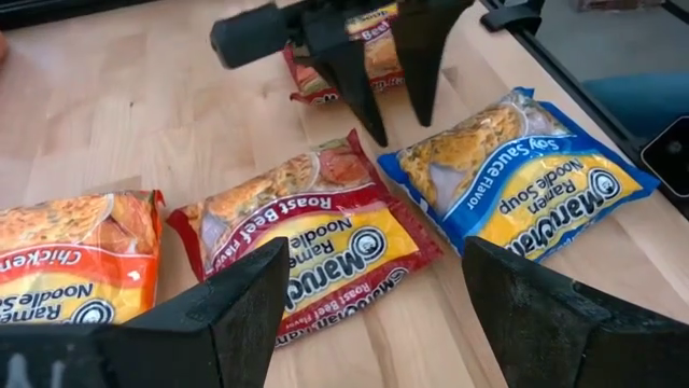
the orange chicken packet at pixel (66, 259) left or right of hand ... left
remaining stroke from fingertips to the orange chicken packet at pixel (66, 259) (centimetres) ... 9.1
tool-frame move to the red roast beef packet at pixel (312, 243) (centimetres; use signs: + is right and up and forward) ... -3.1, -4.1, 9.0
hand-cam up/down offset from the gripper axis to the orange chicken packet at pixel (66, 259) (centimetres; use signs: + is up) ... -5.3
